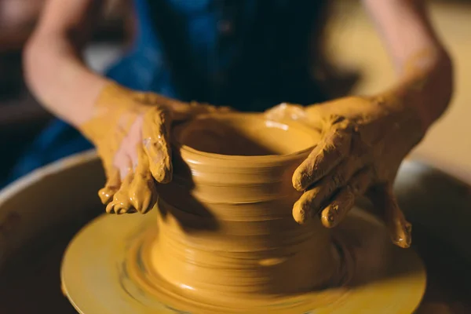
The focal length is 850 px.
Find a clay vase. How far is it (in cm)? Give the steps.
Pixel: (239, 212)
Edges: (228, 115), (250, 297)
Size in pixels = √((250 - 228)² + (297 - 115)²) = 183 px
Actual size ≈ 16.0 cm
Depth = focal length · actual size / size in pixels = 850 · 16.0 / 183 = 74.3 cm
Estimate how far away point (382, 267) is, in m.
0.802
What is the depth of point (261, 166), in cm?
70.0
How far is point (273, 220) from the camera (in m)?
0.721
